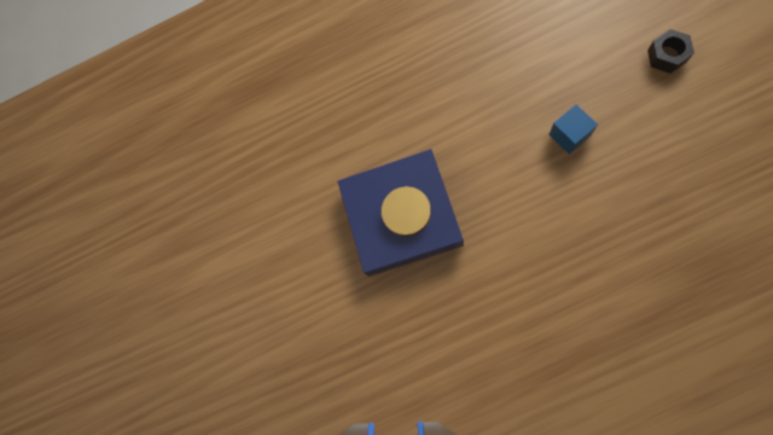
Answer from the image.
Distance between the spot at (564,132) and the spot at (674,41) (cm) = 11.5
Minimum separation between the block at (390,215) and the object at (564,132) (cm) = 8.8
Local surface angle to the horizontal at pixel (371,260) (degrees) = 0
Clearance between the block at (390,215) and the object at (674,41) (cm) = 17.9
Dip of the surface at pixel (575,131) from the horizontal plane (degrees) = 1
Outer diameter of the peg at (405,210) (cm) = 3.5
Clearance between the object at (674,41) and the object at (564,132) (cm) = 7.1
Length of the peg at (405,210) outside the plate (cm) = 0.8
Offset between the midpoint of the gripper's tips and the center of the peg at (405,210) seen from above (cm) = 10.9
